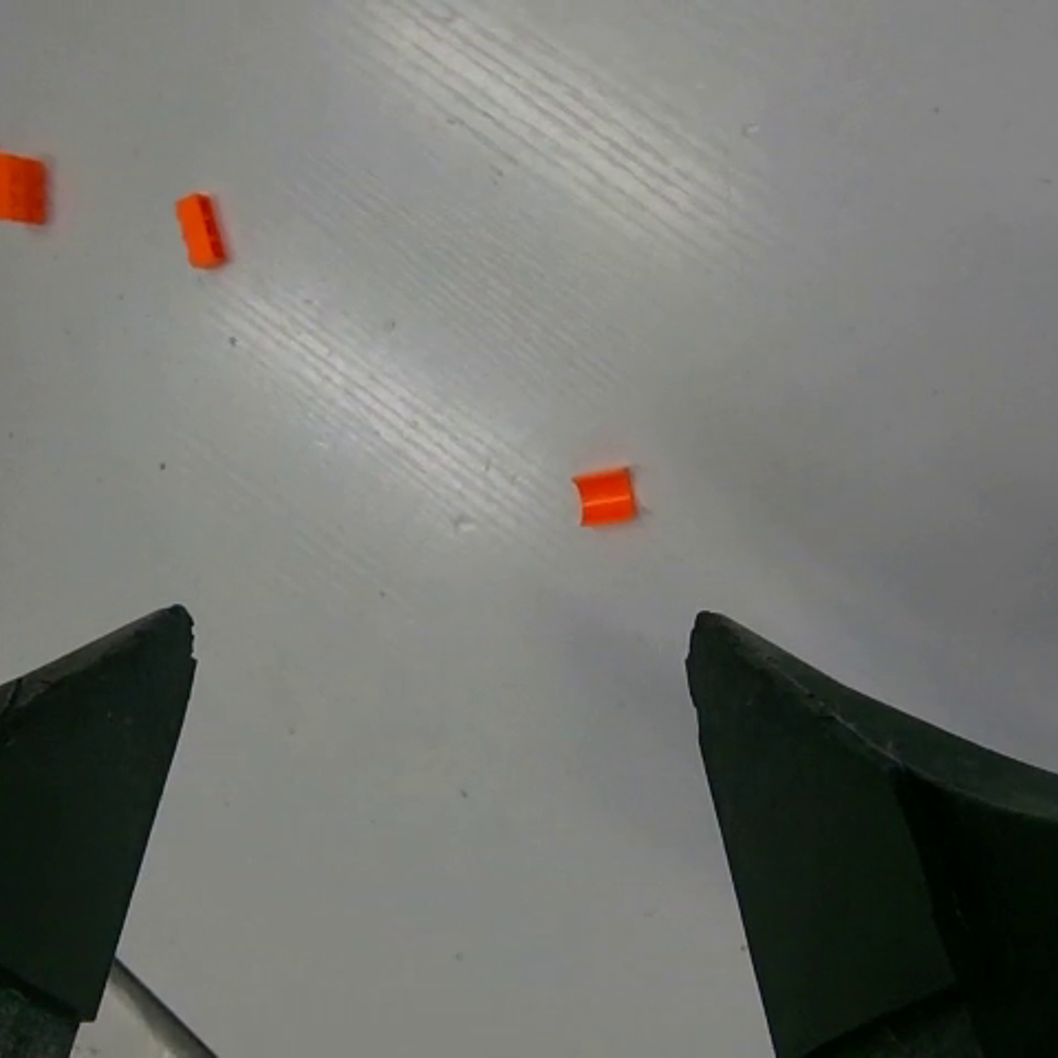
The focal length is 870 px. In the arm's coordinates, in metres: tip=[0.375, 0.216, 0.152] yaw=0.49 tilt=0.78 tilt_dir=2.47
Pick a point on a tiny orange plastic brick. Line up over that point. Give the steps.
Tiny orange plastic brick: at (609, 490)
Going straight down, the gripper lands at: (610, 516)
Gap right in the image ≈ -0.001 m
Gap up in the image ≈ 0.009 m
Image right, in the arm's axes = (cos(yaw), sin(yaw)) = (cos(0.49), sin(0.49)) = (0.882, 0.471)
Image up, in the arm's axes = (-sin(yaw), cos(yaw)) = (-0.471, 0.882)
Move = gap right × image right + gap up × image up = -0.001 × (0.882, 0.471) + 0.009 × (-0.471, 0.882) = (-0.005, 0.007) m
Target = tip + move = (0.375, 0.216) + (-0.005, 0.007) = (0.370, 0.223) m
Distance to move = √((-0.005)² + 0.007²) = 0.009 m
Lined up to begin with (within 0.02 m)? 0.009 < 0.02, so yes
